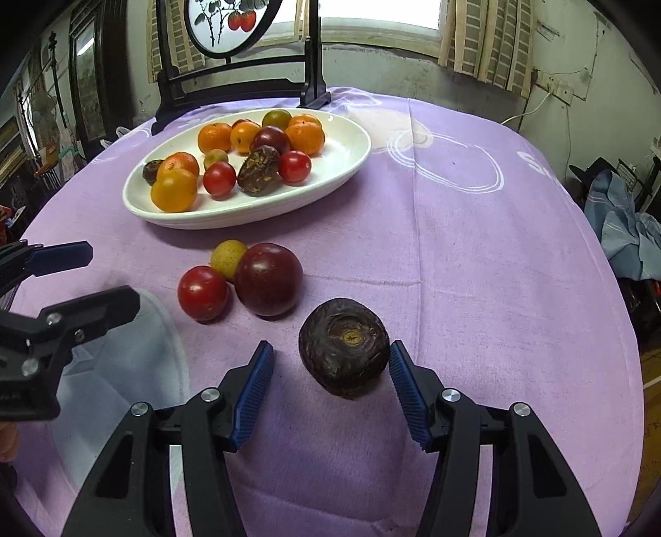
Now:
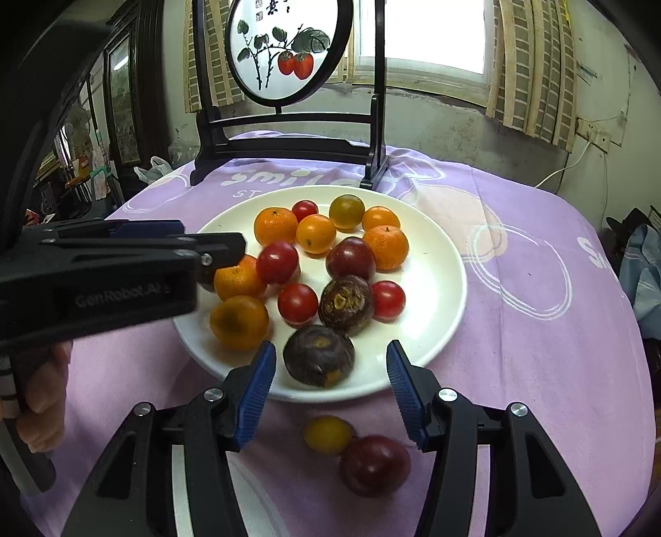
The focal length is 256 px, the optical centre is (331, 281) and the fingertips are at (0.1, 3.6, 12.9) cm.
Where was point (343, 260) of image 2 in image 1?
[260, 141]
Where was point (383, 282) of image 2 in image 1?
[292, 153]
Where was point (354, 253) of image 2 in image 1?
[269, 136]
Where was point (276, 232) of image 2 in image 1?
[214, 138]
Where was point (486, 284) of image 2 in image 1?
[401, 163]
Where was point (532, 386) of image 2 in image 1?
[449, 231]
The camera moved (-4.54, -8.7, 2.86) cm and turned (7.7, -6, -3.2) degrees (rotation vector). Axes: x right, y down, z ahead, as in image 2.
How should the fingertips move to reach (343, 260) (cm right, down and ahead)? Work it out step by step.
Same point in image 1: (260, 141)
Lens distortion: too large to triangulate
Estimated depth ≈ 19.5 cm
Right of the camera = (x − centre x) × depth ÷ focal length = (343 − 331) × 19.5 ÷ 256 = 0.9 cm
Down from the camera = (y − centre y) × depth ÷ focal length = (260 − 281) × 19.5 ÷ 256 = -1.6 cm
Offset = (right, down, depth) − fingertips = (0.9, -1.6, 19.5) − (0.1, 3.6, 12.9) = (0.8, -5.2, 6.6) cm
Between the fingers? no
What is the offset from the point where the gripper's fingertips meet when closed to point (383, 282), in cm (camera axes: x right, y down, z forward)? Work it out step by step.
Same point in image 1: (292, 153)
Lens distortion: too large to triangulate
Estimated depth ≈ 18.6 cm
Right of the camera = (x − centre x) × depth ÷ focal length = (383 − 331) × 18.6 ÷ 256 = 3.8 cm
Down from the camera = (y − centre y) × depth ÷ focal length = (282 − 281) × 18.6 ÷ 256 = 0.1 cm
Offset = (right, down, depth) − fingertips = (3.8, 0.1, 18.6) − (0.1, 3.6, 12.9) = (3.7, -3.5, 5.7) cm
Between the fingers? no
